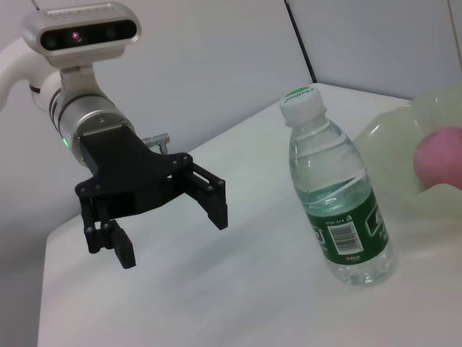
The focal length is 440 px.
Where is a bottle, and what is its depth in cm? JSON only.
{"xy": [333, 186], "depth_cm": 34.0}
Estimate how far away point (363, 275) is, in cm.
37.7
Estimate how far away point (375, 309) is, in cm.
35.8
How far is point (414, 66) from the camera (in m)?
0.614
